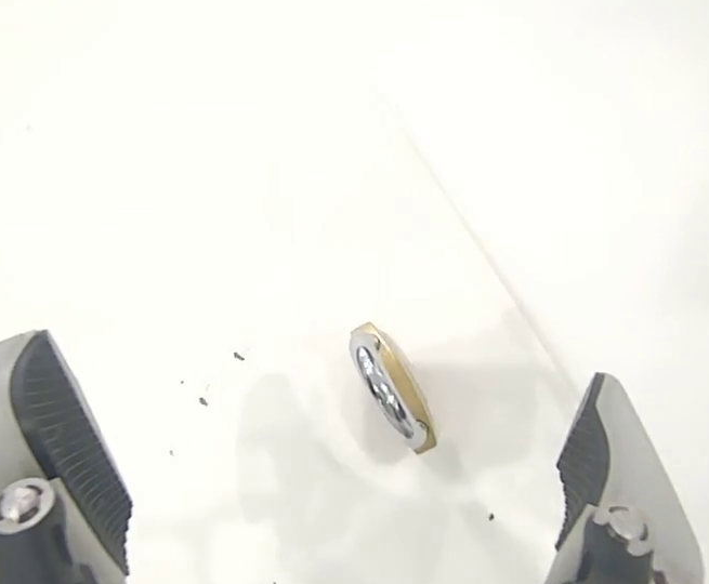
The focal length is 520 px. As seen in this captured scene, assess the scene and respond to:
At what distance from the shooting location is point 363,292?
19.9cm

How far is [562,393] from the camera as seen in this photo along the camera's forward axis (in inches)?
7.22

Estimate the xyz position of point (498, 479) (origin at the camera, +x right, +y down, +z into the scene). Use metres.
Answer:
(0.053, 0.068, 0.183)

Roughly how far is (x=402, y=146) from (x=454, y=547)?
6.00 inches

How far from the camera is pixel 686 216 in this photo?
185 mm

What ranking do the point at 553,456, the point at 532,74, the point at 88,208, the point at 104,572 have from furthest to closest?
the point at 88,208 → the point at 532,74 → the point at 553,456 → the point at 104,572

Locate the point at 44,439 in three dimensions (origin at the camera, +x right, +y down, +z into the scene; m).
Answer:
(-0.051, 0.024, 0.080)

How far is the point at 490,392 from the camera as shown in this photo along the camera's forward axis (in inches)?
7.37

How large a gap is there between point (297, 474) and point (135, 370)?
3.16 inches

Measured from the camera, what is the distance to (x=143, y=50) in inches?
9.06

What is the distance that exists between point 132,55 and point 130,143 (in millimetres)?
39

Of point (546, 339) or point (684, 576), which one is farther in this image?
point (546, 339)

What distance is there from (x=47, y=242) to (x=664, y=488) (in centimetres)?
24.1

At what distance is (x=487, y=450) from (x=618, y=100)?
135mm

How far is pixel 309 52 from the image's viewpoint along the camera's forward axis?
217mm

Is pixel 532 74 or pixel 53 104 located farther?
pixel 53 104

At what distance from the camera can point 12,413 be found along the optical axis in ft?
0.259

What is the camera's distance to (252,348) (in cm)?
20.3

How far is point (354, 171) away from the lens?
207 mm

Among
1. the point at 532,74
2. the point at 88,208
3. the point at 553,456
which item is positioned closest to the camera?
the point at 553,456

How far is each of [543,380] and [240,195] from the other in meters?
0.137

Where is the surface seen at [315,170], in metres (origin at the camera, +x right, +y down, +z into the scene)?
(-0.015, -0.047, 0.209)

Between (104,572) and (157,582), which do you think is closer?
(104,572)
